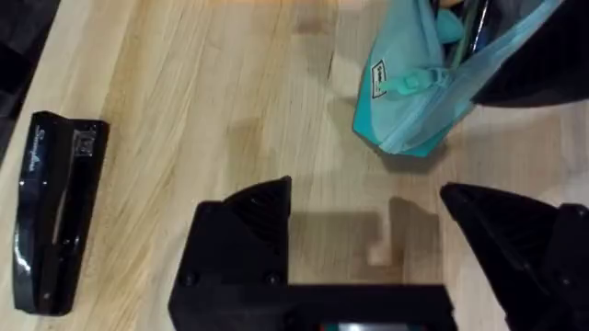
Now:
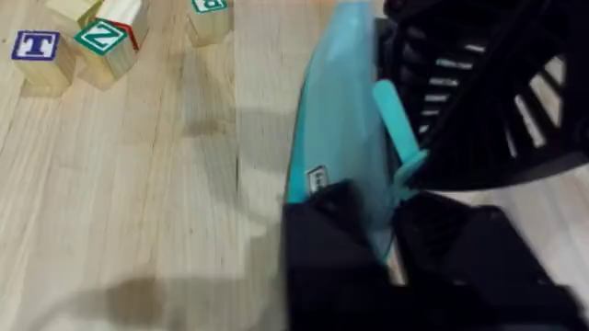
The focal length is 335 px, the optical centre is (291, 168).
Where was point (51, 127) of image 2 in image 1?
[206, 17]
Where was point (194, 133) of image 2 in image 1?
[302, 31]
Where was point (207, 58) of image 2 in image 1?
out of view
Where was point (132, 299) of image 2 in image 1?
[248, 138]
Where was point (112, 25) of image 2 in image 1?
out of view
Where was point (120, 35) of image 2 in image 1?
out of view
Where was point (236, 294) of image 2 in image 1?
[315, 149]
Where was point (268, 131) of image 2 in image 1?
[361, 34]
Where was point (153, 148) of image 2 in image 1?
[271, 39]
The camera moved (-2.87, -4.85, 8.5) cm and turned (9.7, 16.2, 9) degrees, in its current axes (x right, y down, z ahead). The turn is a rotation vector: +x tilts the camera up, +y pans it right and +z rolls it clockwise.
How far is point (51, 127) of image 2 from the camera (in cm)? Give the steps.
Same point in image 1: (206, 17)
Lens distortion: small
With the camera's turn undone = (206, 17) rotated by (-9.7, -16.2, -9) degrees = (82, 90)
Disparity in y = 90 − 127 = -37 px
Pixels from centre = 90 − 168 = -78 px
Depth = (focal length × move down − pixels from centre × move ahead) ÷ disparity = (335 × (-4.85) − (-78) × 8.5) ÷ (-37) = (-1624.75 − (-663)) ÷ (-37) = -961.75 ÷ (-37) = 26.0 cm
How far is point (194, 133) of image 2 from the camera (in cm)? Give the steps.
Same point in image 1: (302, 31)
Lens distortion: small
With the camera's turn undone = (302, 31) rotated by (-9.7, -16.2, -9) degrees = (190, 97)
Disparity in y = 97 − 133 = -36 px
Pixels from centre = 97 − 168 = -71 px
Depth = (focal length × move down − pixels from centre × move ahead) ÷ disparity = (335 × (-4.85) − (-71) × 8.5) ÷ (-36) = (-1624.75 − (-603.5)) ÷ (-36) = -1021.25 ÷ (-36) = 28.4 cm
